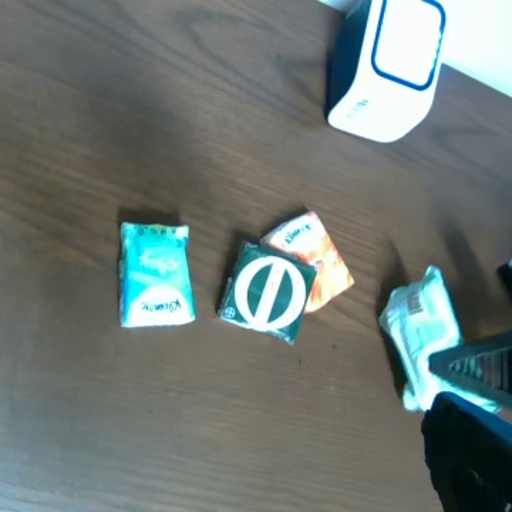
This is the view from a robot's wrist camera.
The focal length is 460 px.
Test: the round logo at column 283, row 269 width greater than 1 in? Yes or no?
Yes
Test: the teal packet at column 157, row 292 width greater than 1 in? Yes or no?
Yes
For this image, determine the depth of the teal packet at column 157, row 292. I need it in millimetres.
Somewhere near 330 mm.
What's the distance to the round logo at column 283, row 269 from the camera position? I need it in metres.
Somewhere near 0.360 m.
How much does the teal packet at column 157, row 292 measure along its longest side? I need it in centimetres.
About 7.2 cm.
